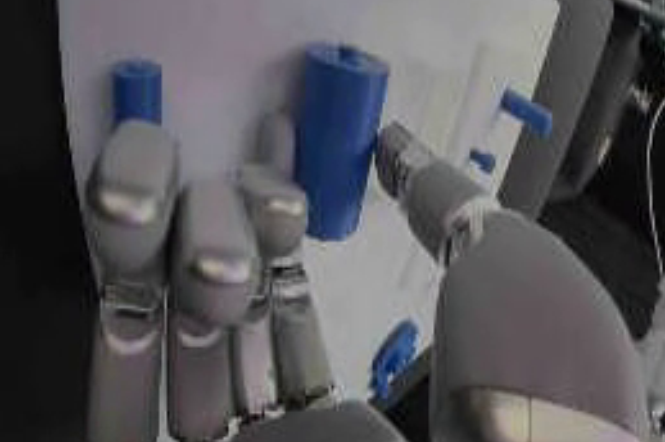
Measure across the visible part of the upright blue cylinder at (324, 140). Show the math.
Actual size ~ 3.0 cm
Edges: (296, 135), (374, 151)
Size in the image = sqrt((374 - 296)**2 + (151 - 135)**2) = 80 px
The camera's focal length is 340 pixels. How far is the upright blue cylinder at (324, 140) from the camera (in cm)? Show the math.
Distance from the camera = focal length * actual size / size in the image = 340 * 3.0 / 80 = 12.8 cm
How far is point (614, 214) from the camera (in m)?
2.460
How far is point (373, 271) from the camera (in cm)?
23.8
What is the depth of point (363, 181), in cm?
13.7
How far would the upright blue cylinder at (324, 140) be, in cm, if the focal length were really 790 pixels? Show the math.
Distance from the camera = focal length * actual size / size in the image = 790 * 3.0 / 80 = 29.6 cm
